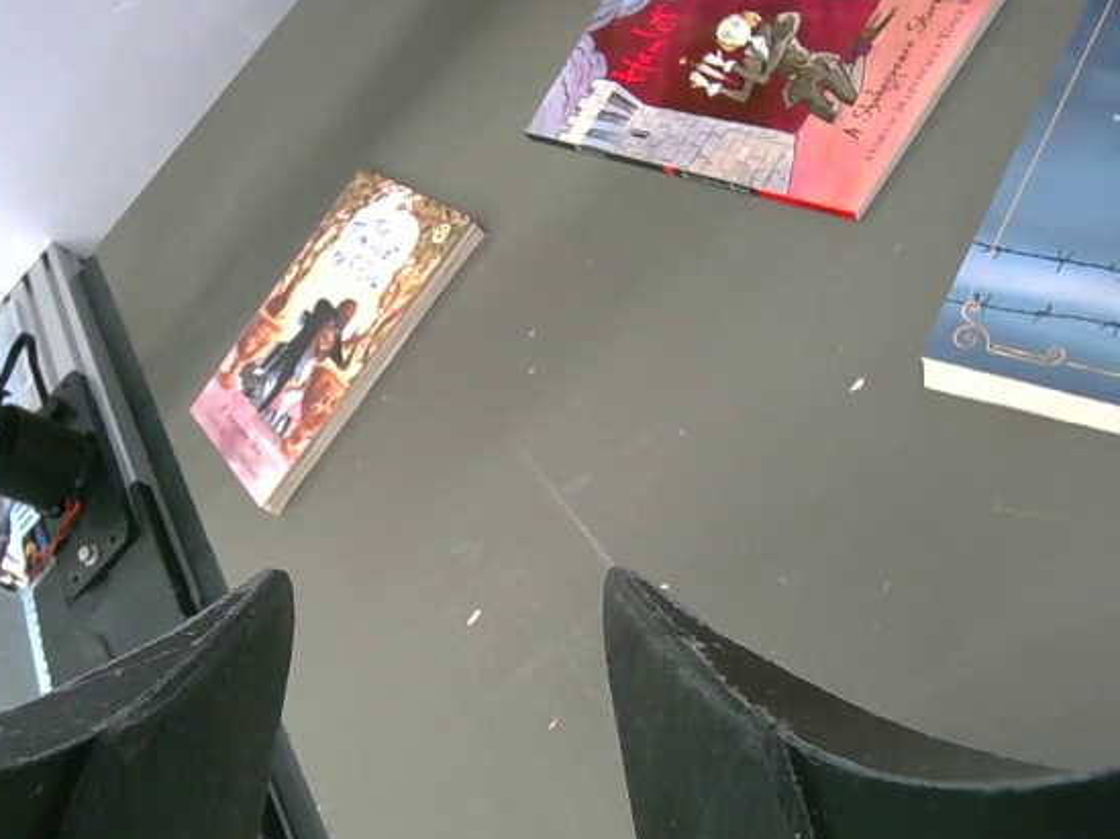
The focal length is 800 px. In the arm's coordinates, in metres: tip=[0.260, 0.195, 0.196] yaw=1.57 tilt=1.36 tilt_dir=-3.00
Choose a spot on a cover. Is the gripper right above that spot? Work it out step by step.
Cover: pixel (786, 92)
Going straight down, the gripper lands at: (713, 719)
Error right in the picture ≈ 0.073 m
Error up in the picture ≈ 0.267 m
Picture right, in the arm's axes = (cos(yaw), sin(yaw)) = (cos(1.57), sin(1.57)) = (0.001, 1.000)
Picture up, in the arm's axes = (-sin(yaw), cos(yaw)) = (-1.000, 0.001)
Move = error right × picture right + error up × picture up = 0.073 × (0.001, 1.000) + 0.267 × (-1.000, 0.001) = (-0.267, 0.073) m
New position = tip + move = (0.260, 0.195) + (-0.267, 0.073) = (-0.007, 0.268) m
Distance to move = √((-0.267)² + 0.073²) = 0.277 m
Lined up (within 0.02 m)? 0.277 ≥ 0.02, so no
